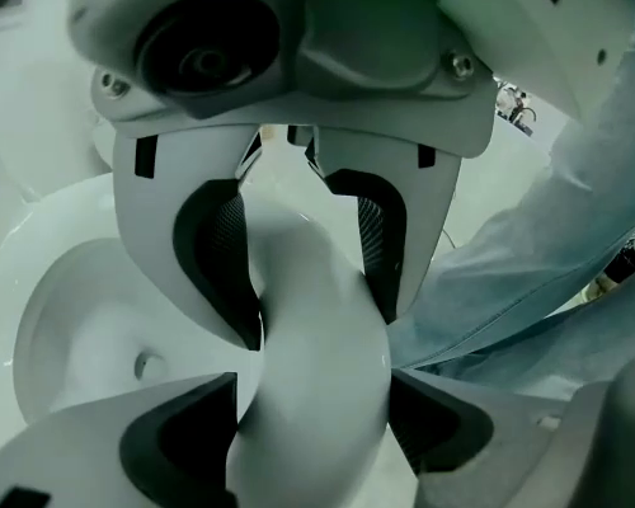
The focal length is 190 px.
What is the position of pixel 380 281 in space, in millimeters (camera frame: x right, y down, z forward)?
(26, 11, 75)

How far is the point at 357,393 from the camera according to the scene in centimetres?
5.1

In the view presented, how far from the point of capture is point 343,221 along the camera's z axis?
791mm

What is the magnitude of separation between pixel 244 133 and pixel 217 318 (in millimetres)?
93

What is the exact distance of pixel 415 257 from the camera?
3.66 inches

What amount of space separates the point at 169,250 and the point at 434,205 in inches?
4.80

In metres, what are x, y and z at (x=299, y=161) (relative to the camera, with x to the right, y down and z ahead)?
(-0.099, -0.500, 0.999)

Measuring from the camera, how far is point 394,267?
0.092 meters

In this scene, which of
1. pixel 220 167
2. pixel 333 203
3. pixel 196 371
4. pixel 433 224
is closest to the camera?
pixel 220 167

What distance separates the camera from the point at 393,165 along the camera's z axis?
6.9 centimetres

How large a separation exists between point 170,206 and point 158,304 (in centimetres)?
42.7

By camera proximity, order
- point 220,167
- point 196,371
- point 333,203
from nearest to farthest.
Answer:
point 220,167 → point 196,371 → point 333,203

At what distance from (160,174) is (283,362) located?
0.081m

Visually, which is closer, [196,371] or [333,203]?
[196,371]

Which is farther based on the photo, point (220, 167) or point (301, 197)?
point (301, 197)

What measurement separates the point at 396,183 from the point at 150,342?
1.632 feet

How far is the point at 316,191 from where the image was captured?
2.897 feet

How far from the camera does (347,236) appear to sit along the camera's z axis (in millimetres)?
749

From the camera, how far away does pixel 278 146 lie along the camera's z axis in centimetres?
107.0

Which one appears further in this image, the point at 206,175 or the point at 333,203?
the point at 333,203

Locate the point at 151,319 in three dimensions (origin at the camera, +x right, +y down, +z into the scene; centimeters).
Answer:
(-36.3, 13.3, 32.6)

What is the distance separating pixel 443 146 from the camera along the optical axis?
2.53 inches
